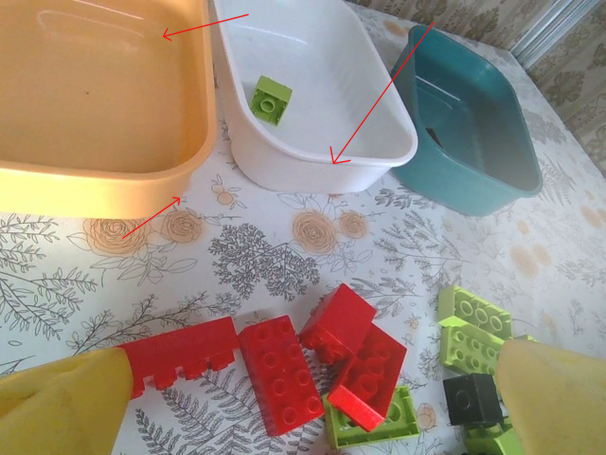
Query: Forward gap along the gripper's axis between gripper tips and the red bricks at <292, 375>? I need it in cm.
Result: 9.1 cm
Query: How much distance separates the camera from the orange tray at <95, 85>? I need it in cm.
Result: 28.8 cm
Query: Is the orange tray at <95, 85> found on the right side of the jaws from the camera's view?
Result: no
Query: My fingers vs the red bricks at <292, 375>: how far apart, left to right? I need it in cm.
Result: left: 1.1 cm
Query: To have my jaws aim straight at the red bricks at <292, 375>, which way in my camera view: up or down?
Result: down
